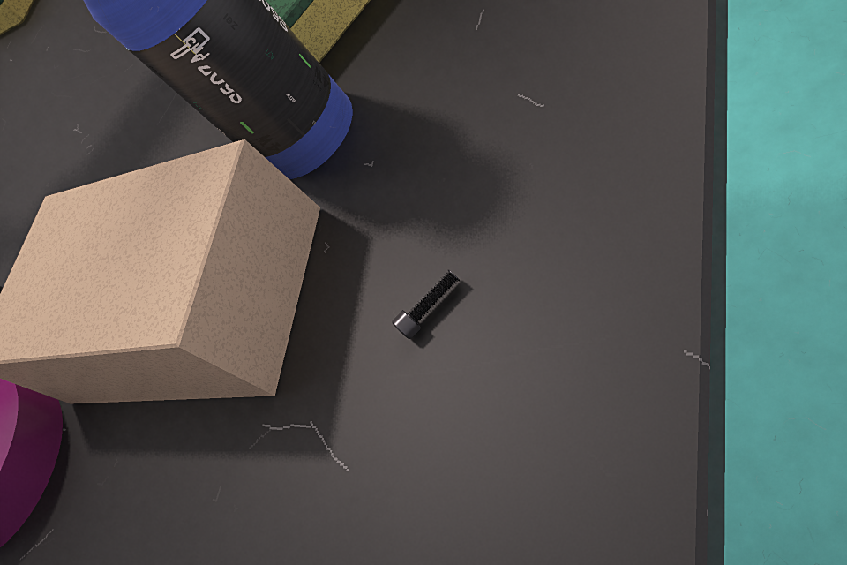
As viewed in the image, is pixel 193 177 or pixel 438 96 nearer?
pixel 193 177

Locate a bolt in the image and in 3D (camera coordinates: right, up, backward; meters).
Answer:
(425,305), at (0.001, -0.007, -0.200)

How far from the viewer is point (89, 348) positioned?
0.676 feet

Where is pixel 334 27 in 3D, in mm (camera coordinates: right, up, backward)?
(-38, 111, -293)

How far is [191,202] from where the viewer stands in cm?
21.6

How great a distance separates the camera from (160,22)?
206 millimetres

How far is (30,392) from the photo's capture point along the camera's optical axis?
26.5 centimetres

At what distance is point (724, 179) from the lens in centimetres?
20.3

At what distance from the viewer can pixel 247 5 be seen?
8.69 inches

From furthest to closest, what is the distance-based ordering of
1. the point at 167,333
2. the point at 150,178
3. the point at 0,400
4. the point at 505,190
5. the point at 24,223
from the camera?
1. the point at 24,223
2. the point at 0,400
3. the point at 150,178
4. the point at 505,190
5. the point at 167,333

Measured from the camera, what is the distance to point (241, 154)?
0.712 feet

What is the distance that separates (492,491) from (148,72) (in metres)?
0.32

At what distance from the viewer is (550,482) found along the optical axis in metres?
0.16

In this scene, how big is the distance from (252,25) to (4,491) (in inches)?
7.35

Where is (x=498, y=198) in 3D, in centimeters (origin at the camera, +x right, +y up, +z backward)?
(2.4, 2.6, -21.2)

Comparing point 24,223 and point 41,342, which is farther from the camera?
point 24,223
